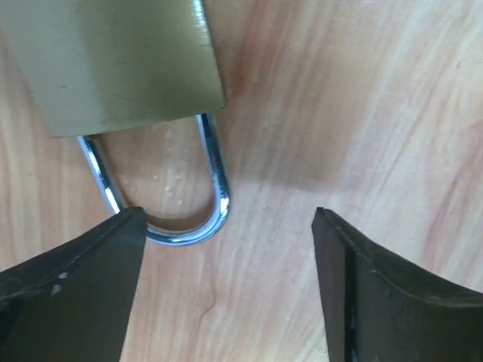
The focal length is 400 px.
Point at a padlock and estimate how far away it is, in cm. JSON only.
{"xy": [105, 26], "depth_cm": 12.3}
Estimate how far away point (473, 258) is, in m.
0.17
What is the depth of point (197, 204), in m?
0.17
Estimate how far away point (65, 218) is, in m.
0.18
